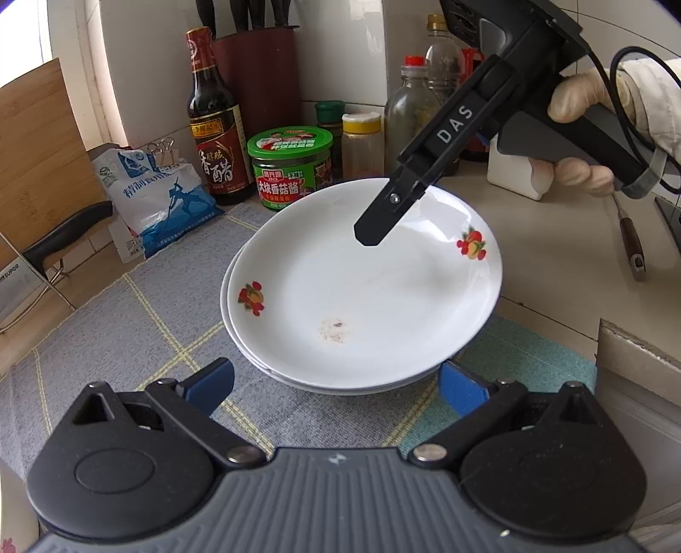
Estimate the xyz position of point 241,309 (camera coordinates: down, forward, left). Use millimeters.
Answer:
(13, 180, 56)

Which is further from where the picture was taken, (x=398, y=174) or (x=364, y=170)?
(x=364, y=170)

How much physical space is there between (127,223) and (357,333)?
326 millimetres

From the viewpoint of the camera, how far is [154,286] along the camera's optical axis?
0.29m

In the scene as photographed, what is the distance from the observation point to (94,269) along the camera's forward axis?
1.086 ft

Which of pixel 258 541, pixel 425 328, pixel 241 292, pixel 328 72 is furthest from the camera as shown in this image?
pixel 328 72

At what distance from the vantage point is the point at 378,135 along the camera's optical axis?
0.36m

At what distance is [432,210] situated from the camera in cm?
21.4

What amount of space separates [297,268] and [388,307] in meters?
0.07

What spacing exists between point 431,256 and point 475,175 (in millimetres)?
316

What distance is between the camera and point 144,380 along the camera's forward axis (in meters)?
0.21

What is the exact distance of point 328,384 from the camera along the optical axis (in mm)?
139

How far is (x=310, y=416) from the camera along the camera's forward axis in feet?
0.61

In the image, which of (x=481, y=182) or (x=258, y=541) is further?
(x=481, y=182)

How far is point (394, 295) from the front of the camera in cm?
18.7

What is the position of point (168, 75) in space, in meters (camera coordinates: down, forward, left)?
(-0.307, 0.339, 0.245)

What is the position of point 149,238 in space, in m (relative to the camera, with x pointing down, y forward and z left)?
(-0.057, 0.327, 0.222)

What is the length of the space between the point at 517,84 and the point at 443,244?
112mm

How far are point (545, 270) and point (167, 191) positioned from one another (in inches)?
16.92

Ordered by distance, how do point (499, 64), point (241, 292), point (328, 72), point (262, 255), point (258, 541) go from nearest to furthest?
point (258, 541) < point (499, 64) < point (241, 292) < point (262, 255) < point (328, 72)

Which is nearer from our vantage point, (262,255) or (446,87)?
(262,255)

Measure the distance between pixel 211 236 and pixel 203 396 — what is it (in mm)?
278

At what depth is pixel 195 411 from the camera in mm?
77
